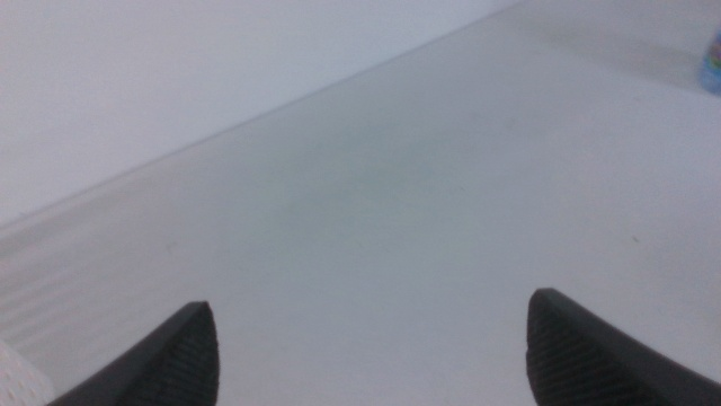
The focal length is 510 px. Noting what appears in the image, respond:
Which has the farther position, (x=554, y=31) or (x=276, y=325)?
(x=554, y=31)

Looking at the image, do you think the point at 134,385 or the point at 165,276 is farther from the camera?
the point at 165,276

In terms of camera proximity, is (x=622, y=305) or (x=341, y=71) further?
(x=341, y=71)

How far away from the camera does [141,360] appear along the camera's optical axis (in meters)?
0.09

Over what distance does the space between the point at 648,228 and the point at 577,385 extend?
412 mm

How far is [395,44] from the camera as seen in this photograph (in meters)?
0.62

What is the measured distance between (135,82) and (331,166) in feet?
0.68

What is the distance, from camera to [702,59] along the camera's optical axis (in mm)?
588

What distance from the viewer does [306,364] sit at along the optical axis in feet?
1.34

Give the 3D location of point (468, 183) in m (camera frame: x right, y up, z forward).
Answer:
(0.107, 0.019, 0.510)

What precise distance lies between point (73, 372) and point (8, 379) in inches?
3.61

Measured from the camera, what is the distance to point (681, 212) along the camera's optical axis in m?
0.46

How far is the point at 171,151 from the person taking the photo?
0.56 meters

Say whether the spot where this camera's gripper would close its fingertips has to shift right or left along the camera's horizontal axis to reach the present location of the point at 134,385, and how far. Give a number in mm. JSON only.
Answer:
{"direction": "left", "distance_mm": 40}

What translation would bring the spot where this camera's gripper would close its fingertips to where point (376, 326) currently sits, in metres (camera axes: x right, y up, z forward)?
(0.009, -0.071, 0.302)

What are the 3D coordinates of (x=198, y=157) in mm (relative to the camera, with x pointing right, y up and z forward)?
(-184, 51, 580)

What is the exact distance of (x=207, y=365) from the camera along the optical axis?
0.11 meters

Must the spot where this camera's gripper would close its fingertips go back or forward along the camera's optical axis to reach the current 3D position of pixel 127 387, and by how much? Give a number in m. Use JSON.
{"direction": "back", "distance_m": 0.039}

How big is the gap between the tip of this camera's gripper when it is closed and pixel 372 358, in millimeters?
300

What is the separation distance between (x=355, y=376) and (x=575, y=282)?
0.20m

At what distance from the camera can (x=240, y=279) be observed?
1.536 feet

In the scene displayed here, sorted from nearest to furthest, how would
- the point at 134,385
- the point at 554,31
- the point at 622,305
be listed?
the point at 134,385 < the point at 622,305 < the point at 554,31

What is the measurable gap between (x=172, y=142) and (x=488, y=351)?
1.264ft

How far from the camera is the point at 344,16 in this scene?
1.819 ft

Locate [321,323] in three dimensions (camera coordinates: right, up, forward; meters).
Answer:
(-0.033, -0.101, 0.430)

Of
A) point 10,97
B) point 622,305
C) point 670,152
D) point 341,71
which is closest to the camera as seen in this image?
point 622,305

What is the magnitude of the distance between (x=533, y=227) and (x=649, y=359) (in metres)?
0.40
